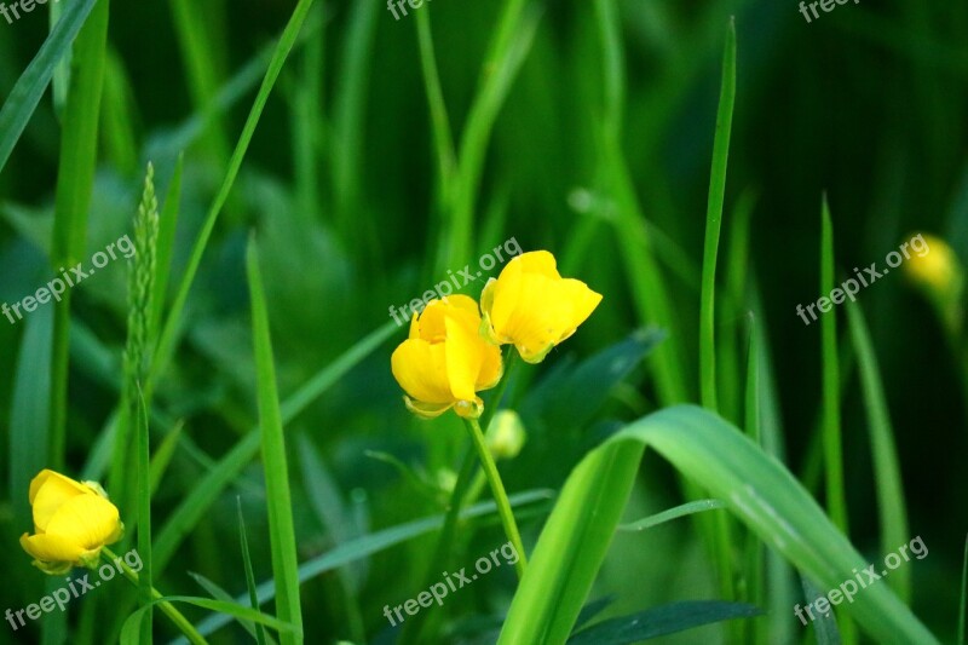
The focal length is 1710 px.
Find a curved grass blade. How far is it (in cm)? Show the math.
Location: (378, 545)
Edges: (200, 625), (548, 490)
Size in the image = √((548 − 200)² + (625 − 490)²) = 373 px
Actual size ≈ 8.1 cm
Distance from the camera = focal length × actual size ÷ size in the image = 1710 × 8.1 ÷ 373 = 37.1 cm
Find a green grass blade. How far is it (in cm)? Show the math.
Location: (714, 228)
Edges: (703, 402), (732, 21)
Size in the image = √((732 − 703)² + (402 − 21)²) = 382 px
Actual size ≈ 7.1 cm
Distance from the camera = focal length × actual size ÷ size in the image = 1710 × 7.1 ÷ 382 = 31.8 cm
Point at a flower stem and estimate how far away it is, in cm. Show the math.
Location: (497, 493)
Edges: (472, 419), (523, 575)
Size in the image = √((523 − 472)² + (575 − 419)²) = 164 px
Actual size ≈ 3.0 cm
Distance from the camera = focal length × actual size ÷ size in the image = 1710 × 3.0 ÷ 164 = 31.3 cm
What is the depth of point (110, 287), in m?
0.499
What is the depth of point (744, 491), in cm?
27.5
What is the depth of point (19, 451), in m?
0.399
